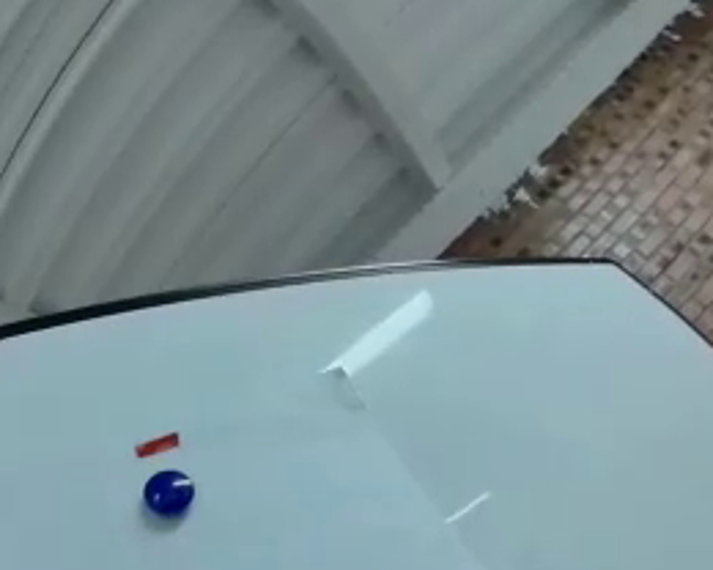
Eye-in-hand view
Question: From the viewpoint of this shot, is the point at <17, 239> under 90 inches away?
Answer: Yes

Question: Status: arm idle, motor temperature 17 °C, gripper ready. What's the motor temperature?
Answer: 17 °C

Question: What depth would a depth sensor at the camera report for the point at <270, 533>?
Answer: 7.4 inches

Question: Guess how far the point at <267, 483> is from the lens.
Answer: 8.5 inches

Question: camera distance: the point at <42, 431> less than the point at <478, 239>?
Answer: Yes

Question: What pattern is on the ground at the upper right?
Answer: brick-like paving

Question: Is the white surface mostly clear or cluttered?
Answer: mostly clear

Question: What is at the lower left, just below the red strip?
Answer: It is a small, shiny, round blue object.

